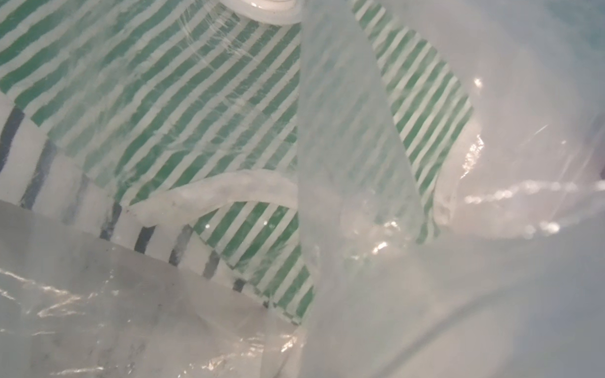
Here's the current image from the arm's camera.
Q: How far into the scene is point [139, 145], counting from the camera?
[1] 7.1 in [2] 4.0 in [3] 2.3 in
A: [1]
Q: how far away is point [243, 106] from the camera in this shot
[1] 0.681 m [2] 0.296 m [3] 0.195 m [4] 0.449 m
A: [3]
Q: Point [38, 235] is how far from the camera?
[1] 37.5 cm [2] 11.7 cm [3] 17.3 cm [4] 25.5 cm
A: [3]
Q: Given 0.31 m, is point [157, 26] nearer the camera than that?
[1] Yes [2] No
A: [1]
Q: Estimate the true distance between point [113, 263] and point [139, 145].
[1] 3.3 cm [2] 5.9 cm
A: [2]
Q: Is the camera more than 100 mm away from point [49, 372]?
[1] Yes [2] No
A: [1]
